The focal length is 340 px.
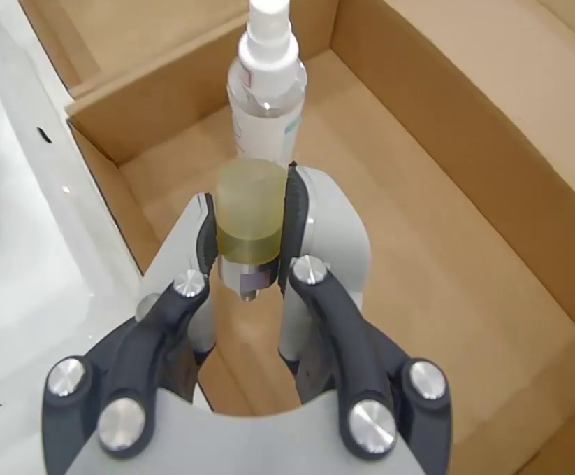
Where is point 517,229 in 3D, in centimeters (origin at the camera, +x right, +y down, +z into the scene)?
(15.3, -0.5, 22.9)

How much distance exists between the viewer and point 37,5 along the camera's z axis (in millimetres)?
265

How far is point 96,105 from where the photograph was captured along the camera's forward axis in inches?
7.21

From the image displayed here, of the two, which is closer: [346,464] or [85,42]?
[346,464]

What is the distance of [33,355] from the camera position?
0.21 metres

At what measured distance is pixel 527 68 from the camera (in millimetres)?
220

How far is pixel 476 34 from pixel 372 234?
15.7cm

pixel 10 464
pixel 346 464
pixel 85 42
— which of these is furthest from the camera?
pixel 85 42

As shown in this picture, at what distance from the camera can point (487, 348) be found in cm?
22.7

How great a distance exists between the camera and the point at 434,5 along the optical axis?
21.9cm

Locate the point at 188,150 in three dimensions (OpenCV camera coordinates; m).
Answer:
(-0.077, -0.067, 0.245)

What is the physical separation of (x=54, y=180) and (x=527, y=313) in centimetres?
29.1

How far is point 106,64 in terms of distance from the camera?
0.26 m

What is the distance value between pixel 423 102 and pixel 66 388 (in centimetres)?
25.0

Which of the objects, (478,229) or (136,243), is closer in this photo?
(136,243)

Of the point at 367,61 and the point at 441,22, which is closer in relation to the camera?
the point at 441,22

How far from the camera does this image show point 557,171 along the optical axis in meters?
0.18

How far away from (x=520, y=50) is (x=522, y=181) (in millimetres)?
106

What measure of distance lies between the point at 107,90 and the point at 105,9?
16.3 cm

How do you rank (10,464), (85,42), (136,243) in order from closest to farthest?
(136,243)
(10,464)
(85,42)

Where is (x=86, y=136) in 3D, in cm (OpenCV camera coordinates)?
(-13.0, -6.4, 19.7)

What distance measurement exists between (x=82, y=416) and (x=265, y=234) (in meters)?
0.07

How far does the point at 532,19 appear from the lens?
10.50 inches
